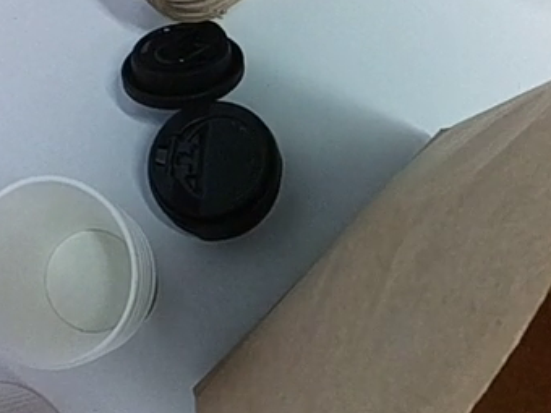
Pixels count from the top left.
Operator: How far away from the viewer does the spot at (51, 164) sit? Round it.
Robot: The estimated depth of the spot at (51, 164) from the camera is 39 cm.
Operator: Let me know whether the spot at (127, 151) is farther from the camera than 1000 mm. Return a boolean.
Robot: False
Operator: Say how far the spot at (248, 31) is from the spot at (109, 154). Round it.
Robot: Straight-line distance, the spot at (248, 31) to the spot at (109, 154): 15 cm.
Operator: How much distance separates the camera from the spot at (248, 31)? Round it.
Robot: The camera sees the spot at (248, 31) at a depth of 42 cm.
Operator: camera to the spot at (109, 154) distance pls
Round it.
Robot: Seen from the camera, the spot at (109, 154) lies at a depth of 40 cm.
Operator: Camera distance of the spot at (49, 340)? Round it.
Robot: The camera sees the spot at (49, 340) at a depth of 25 cm.
